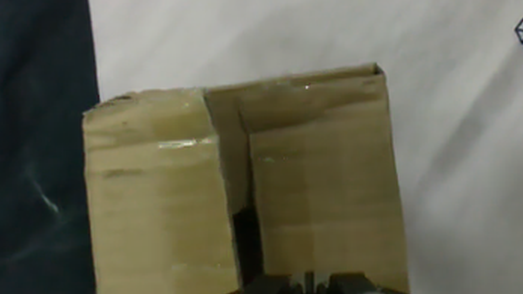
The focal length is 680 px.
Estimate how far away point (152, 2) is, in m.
0.396
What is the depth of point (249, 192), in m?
0.262
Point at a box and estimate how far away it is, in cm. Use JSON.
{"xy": [288, 171], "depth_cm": 26.3}
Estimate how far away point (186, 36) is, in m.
0.396
